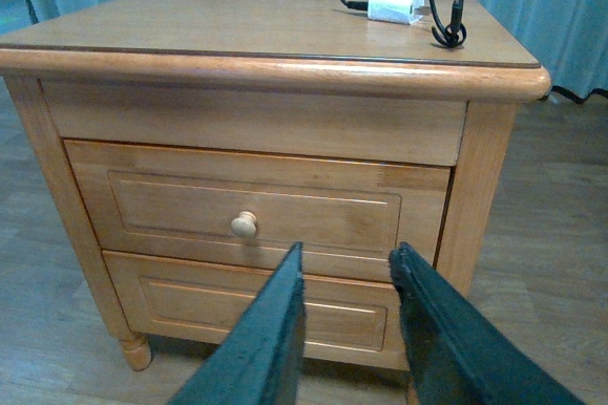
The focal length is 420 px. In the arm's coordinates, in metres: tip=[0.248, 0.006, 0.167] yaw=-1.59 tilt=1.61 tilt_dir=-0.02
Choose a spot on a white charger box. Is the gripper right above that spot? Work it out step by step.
White charger box: at (396, 6)
Where the gripper would land: below the image
Error right in the image ≈ 0.078 m
Error up in the image ≈ 0.347 m
Image right, in the arm's axes = (cos(yaw), sin(yaw)) = (cos(-1.59), sin(-1.59)) = (-0.019, -1.000)
Image up, in the arm's axes = (-sin(yaw), cos(yaw)) = (1.000, -0.019)
Move = error right × image right + error up × image up = 0.078 × (-0.019, -1.000) + 0.347 × (1.000, -0.019) = (0.346, -0.085) m
New position = tip + move = (0.248, 0.006) + (0.346, -0.085) = (0.594, -0.079) m
Length of the move = √(0.346² + (-0.085)²) = 0.356 m
Lined up (within 0.02 m)? 0.356 ≥ 0.02, so no
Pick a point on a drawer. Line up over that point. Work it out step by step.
Drawer: at (255, 212)
Where the gripper would land: below the image
Error right in the image ≈ -0.063 m
Error up in the image ≈ 0.263 m
Image right, in the arm's axes = (cos(yaw), sin(yaw)) = (cos(-1.59), sin(-1.59)) = (-0.019, -1.000)
Image up, in the arm's axes = (-sin(yaw), cos(yaw)) = (1.000, -0.019)
Move = error right × image right + error up × image up = -0.063 × (-0.019, -1.000) + 0.263 × (1.000, -0.019) = (0.264, 0.058) m
New position = tip + move = (0.248, 0.006) + (0.264, 0.058) = (0.512, 0.064) m
Length of the move = √(0.264² + 0.058²) = 0.270 m
Lined up before moving (within 0.02 m)? 0.270 ≥ 0.02, so no
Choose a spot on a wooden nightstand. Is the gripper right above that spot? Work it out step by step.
Wooden nightstand: at (475, 174)
Where the gripper would land: below the image
Error right in the image ≈ 0.130 m
Error up in the image ≈ 0.225 m
Image right, in the arm's axes = (cos(yaw), sin(yaw)) = (cos(-1.59), sin(-1.59)) = (-0.019, -1.000)
Image up, in the arm's axes = (-sin(yaw), cos(yaw)) = (1.000, -0.019)
Move = error right × image right + error up × image up = 0.130 × (-0.019, -1.000) + 0.225 × (1.000, -0.019) = (0.223, -0.134) m
New position = tip + move = (0.248, 0.006) + (0.223, -0.134) = (0.471, -0.128) m
Length of the move = √(0.223² + (-0.134)²) = 0.260 m
Lined up (within 0.02 m)? 0.260 ≥ 0.02, so no
